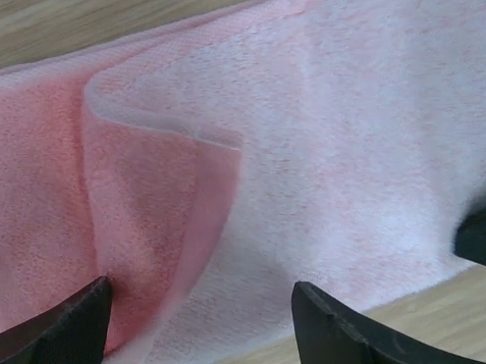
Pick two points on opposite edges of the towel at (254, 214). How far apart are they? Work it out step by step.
True span: about 12.7 cm
Edges: (203, 15), (285, 335)
Span in the image = sqrt((285 - 203)^2 + (335 - 15)^2) = 330 px
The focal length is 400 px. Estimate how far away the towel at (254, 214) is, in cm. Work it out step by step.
Depth = focal length * true span / span in the image = 400 * 12.7 / 330 = 15.4 cm
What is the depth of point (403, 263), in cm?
16.9
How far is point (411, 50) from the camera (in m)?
0.145
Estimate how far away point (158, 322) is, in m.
0.156
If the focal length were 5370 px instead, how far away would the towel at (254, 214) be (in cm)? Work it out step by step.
Depth = focal length * true span / span in the image = 5370 * 12.7 / 330 = 206.7 cm
